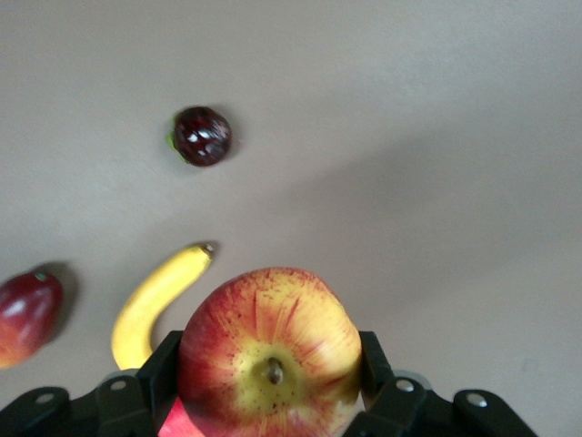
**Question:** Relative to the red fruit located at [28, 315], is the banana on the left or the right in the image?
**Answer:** Right.

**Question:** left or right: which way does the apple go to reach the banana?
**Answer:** Left.

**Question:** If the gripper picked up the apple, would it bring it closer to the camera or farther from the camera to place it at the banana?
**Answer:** Farther.

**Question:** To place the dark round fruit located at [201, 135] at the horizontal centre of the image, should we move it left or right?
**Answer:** Right.

